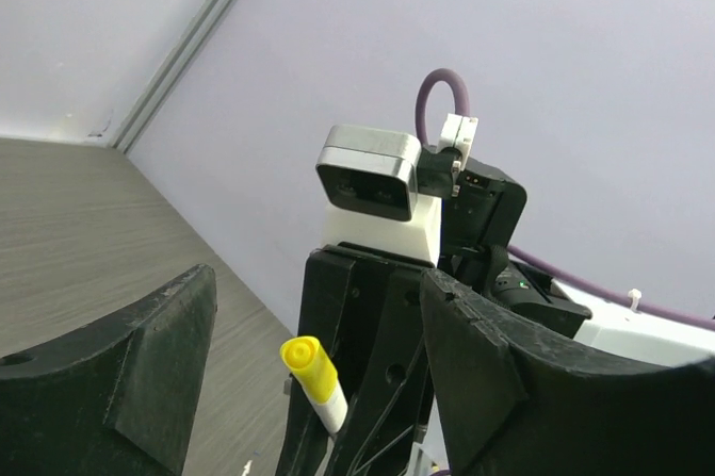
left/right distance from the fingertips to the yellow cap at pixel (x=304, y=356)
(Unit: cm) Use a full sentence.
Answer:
With respect to the gripper tips, the lateral displacement of the yellow cap at pixel (x=304, y=356) is 0.4 centimetres left.
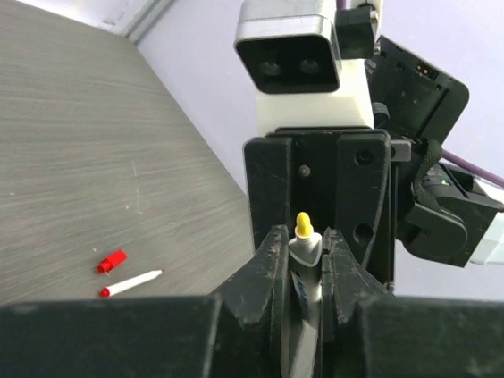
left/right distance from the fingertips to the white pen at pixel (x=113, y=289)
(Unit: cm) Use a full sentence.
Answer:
With respect to the gripper tips, the lateral displacement of the white pen at pixel (x=113, y=289) is 19.3 centimetres left.
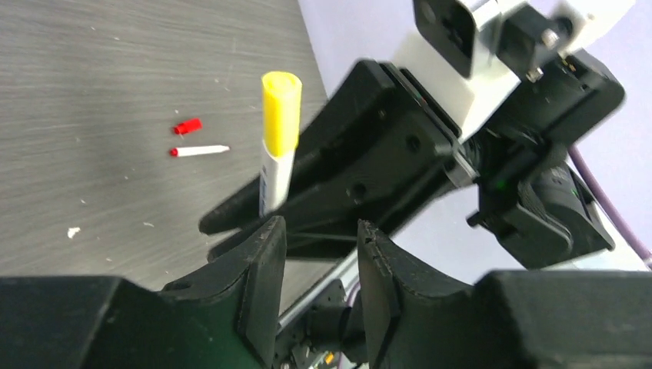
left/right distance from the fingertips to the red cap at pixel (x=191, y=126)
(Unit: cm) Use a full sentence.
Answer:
With respect to the gripper tips, the lateral displacement of the red cap at pixel (x=191, y=126) is 15.4 centimetres left.
